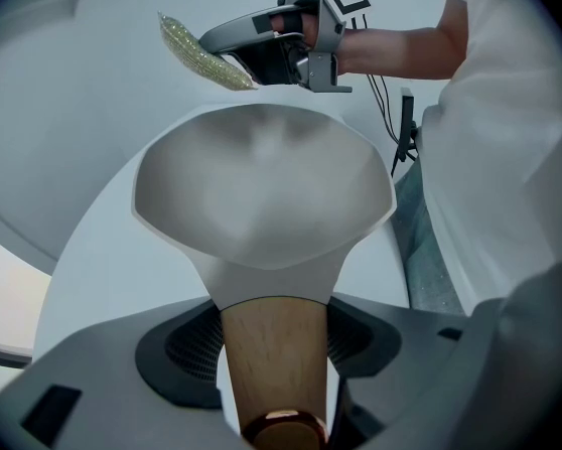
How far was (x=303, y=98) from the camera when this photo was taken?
481 mm

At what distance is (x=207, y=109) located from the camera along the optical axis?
477mm

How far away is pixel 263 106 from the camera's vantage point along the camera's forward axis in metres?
0.244

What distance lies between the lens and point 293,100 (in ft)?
1.615

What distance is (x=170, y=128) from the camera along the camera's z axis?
378 millimetres

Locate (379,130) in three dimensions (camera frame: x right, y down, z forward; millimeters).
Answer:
(420, -392, 522)

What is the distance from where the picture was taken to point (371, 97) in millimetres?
426

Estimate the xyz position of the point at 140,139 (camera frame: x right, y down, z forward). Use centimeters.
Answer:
(-89.7, -55.4, 66.3)

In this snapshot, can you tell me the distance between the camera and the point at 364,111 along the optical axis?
1.565 ft

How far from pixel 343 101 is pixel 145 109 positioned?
3.219 feet

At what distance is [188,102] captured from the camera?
0.505 meters

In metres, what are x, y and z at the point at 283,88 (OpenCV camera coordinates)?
(0.019, -0.519, 0.457)

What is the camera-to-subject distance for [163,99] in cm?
47.9
